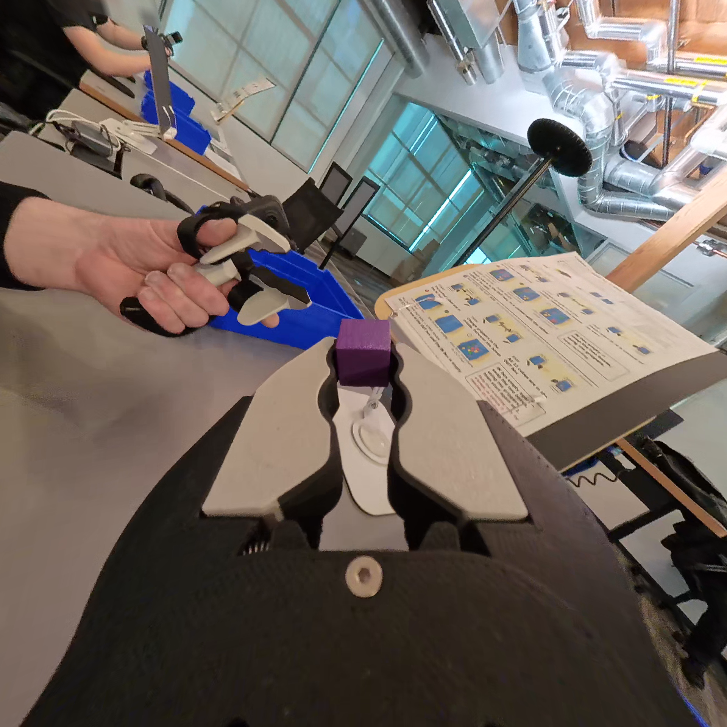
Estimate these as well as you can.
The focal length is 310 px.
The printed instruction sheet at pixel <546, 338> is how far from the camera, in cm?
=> 41
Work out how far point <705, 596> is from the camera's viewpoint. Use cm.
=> 253
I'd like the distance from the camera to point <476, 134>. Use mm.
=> 4453
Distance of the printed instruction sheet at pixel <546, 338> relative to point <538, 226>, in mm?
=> 5394
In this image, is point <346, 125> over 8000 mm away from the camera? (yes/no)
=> No
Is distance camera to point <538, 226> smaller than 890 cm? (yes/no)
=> Yes
